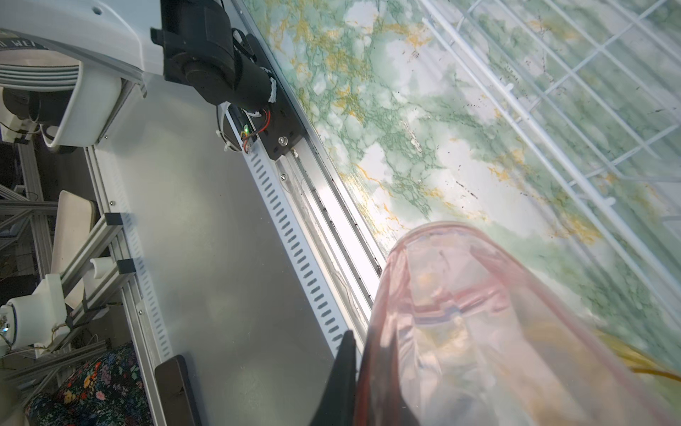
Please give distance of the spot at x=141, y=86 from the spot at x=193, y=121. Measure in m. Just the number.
0.207
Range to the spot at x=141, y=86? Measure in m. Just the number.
0.523
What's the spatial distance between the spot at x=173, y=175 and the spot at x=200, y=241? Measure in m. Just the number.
0.146
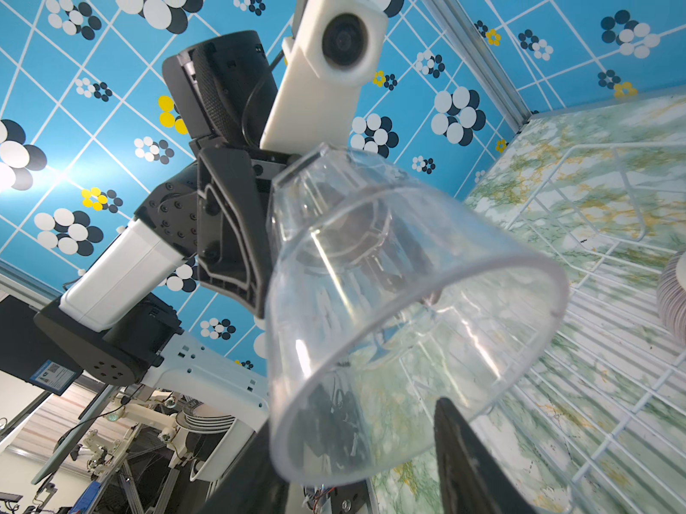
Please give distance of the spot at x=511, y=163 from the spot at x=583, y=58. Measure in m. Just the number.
0.202
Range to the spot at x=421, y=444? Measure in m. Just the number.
0.097
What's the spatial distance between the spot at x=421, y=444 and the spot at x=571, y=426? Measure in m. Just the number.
0.291
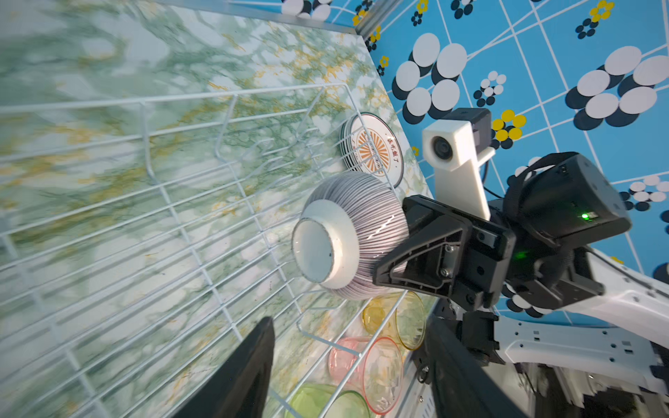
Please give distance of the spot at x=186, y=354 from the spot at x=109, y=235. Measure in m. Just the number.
0.147
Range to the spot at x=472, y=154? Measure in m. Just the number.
0.179
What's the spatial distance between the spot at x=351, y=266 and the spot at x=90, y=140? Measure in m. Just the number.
0.316
